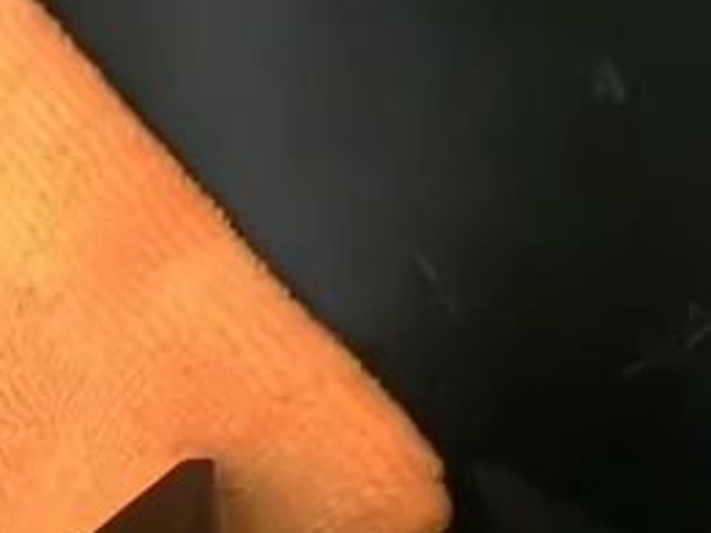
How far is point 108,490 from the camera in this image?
0.359 ft

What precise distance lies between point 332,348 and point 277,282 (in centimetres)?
1.1

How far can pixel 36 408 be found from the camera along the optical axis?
0.111 meters

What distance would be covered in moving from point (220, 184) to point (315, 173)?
13 mm

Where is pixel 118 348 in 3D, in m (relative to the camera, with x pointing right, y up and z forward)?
(-0.031, -0.011, 0.111)

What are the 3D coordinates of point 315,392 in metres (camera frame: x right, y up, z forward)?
(-0.005, -0.016, 0.108)

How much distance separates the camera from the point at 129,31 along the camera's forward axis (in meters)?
0.122

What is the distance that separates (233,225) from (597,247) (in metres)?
0.045

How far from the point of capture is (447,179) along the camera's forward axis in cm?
11.4

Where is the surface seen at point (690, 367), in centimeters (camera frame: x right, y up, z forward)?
(3.8, -1.2, 10.7)

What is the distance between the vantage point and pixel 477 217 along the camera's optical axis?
0.369 feet

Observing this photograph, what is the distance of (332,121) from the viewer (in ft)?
0.383

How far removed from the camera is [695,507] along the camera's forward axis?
104 mm

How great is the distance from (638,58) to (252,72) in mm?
48

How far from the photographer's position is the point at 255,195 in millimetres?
116

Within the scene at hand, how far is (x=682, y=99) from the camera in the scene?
0.371ft

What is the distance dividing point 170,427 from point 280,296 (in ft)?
0.071

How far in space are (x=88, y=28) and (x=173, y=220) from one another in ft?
0.104
